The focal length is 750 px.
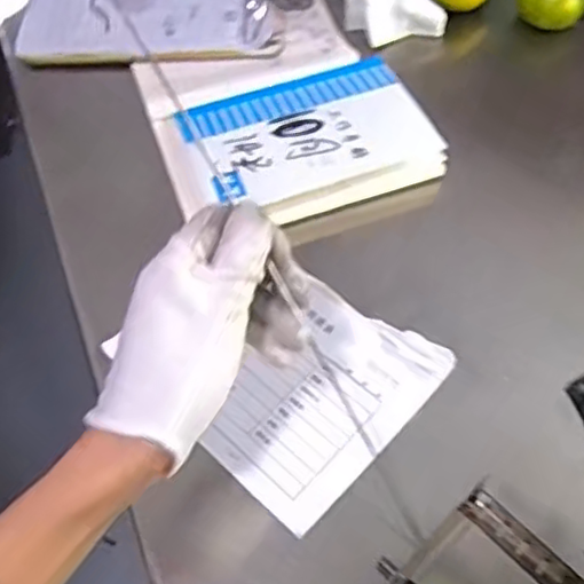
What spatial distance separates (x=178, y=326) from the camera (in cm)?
32.6

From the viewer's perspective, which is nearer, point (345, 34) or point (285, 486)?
point (285, 486)

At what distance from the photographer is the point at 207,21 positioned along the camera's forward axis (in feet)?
2.106

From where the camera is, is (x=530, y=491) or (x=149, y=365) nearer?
(x=149, y=365)

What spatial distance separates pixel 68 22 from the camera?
643 millimetres

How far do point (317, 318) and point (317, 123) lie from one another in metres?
0.160

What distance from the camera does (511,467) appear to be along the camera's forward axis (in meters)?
0.522

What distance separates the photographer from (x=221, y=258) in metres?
0.343

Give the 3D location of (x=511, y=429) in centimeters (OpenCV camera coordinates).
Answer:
(15.7, 9.9, 52.8)

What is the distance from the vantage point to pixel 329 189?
1.734 feet

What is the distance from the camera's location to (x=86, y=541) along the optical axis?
331mm

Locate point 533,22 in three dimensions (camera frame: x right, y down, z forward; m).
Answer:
(0.199, -0.223, 0.612)

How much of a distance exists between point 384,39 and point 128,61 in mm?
211

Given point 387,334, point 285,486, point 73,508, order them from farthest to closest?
1. point 387,334
2. point 285,486
3. point 73,508

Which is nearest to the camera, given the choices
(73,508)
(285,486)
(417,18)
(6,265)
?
(73,508)

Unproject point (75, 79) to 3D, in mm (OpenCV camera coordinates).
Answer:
(-174, -171, 616)

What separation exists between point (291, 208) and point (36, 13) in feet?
1.022

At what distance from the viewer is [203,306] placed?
32.9 cm

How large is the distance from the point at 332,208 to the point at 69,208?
0.181 m

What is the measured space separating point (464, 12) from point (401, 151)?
184 mm

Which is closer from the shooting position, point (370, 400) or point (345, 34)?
point (370, 400)

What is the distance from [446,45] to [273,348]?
400mm

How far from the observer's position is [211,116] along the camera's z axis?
22.57 inches
